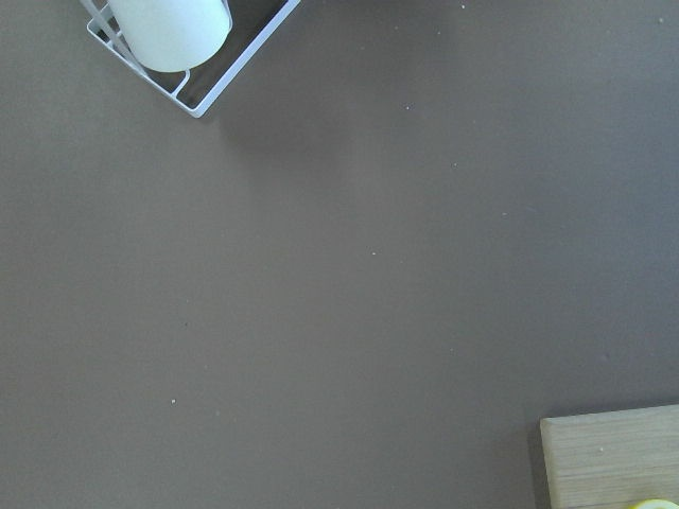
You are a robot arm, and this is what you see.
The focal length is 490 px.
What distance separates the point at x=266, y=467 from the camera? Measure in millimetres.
390 millimetres
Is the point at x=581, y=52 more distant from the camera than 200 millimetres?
Yes
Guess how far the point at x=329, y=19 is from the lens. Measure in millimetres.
452 millimetres
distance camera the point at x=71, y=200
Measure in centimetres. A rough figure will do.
43 centimetres
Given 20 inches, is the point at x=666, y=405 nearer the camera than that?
Yes
